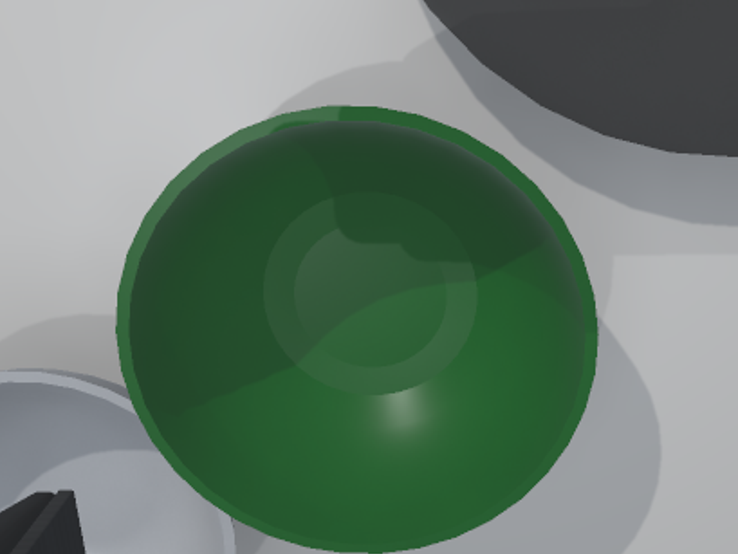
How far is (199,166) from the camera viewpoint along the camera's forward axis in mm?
179

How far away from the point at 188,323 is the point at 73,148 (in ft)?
0.19

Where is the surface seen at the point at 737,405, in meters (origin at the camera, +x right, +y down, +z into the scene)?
(0.110, 0.038, 0.234)

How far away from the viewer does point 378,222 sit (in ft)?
0.73

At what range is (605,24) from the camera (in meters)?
0.20

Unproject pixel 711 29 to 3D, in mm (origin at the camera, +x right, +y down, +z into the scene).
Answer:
(83, -60, 195)

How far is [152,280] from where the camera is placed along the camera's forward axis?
0.650ft

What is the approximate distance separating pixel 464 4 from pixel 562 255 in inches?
2.45

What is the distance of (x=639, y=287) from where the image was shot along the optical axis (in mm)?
225

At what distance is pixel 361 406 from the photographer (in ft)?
0.77

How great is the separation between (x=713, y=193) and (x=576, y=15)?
63 mm

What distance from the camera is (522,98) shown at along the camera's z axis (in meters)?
0.21

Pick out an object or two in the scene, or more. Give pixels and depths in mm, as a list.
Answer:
- bowl [356, 329]: 231 mm

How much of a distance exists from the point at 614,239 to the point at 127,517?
0.17 meters

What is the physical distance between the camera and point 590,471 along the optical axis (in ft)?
0.80
